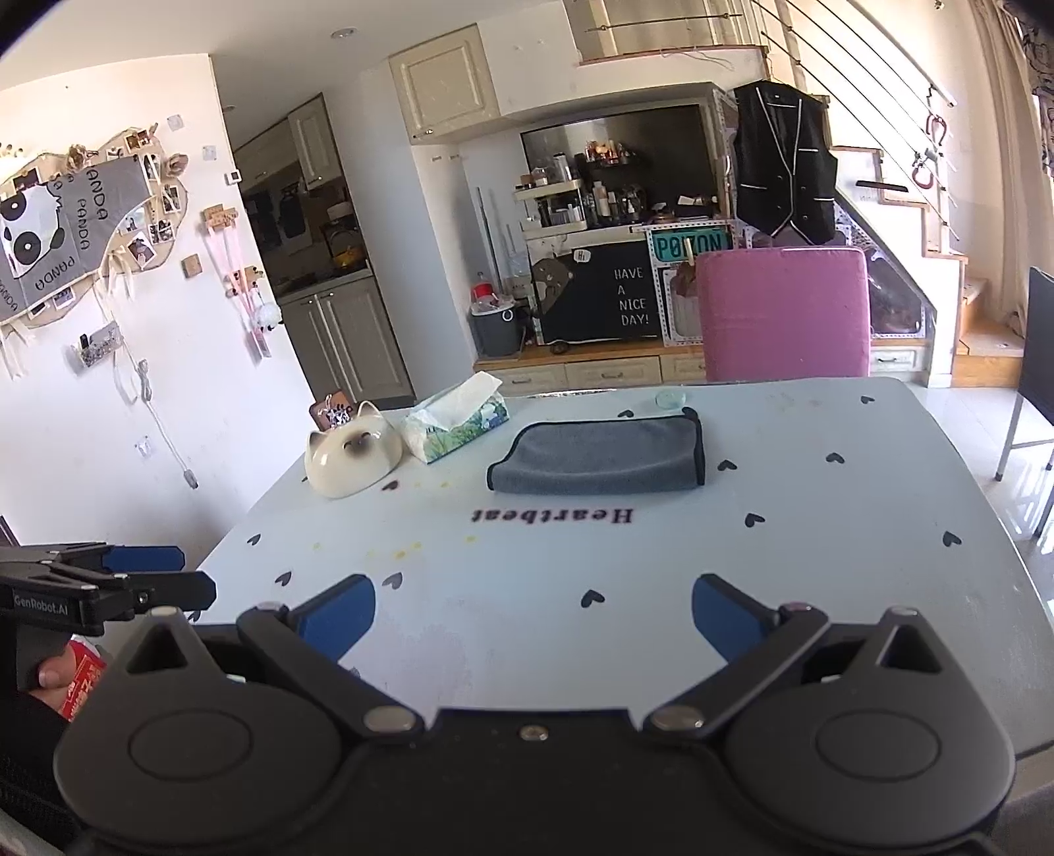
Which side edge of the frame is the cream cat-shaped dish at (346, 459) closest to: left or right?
left
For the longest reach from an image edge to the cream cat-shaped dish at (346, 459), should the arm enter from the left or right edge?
right
